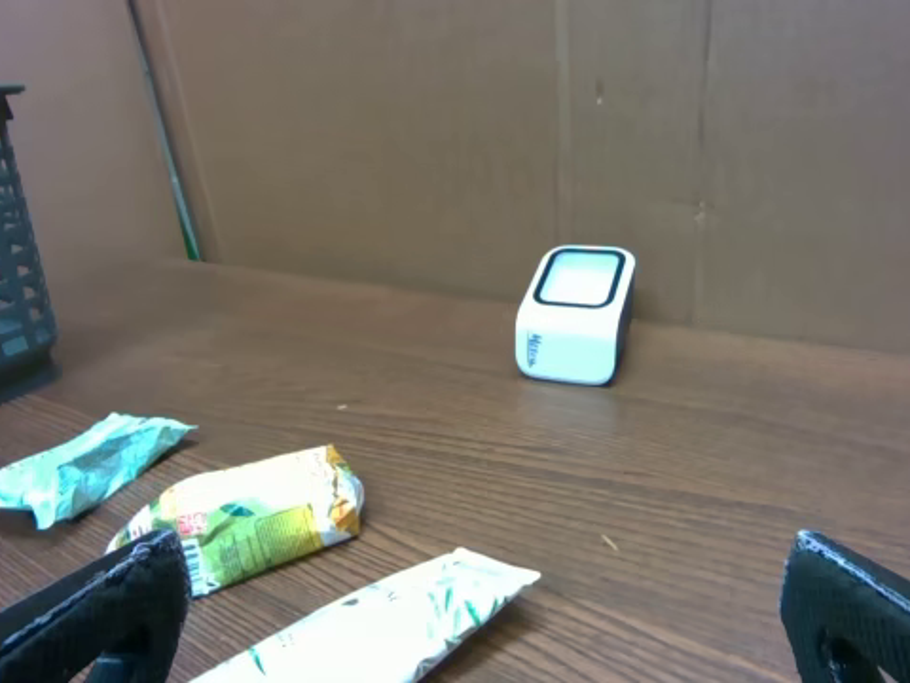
**Question:** Looking from the bottom of the picture upward, is the white barcode scanner seen earlier than the teal packet at pixel (63, 480)?
1) no
2) yes
**Answer:** 1) no

**Question:** If this photo were mirrored horizontally, which would appear on the left, the white barcode scanner or the teal packet at pixel (63, 480)?
1) the white barcode scanner
2) the teal packet
**Answer:** 1) the white barcode scanner

**Question:** Should someone who says the white barcode scanner appears left of the gripper in the wrist camera view be corrected?
1) yes
2) no
**Answer:** 1) yes

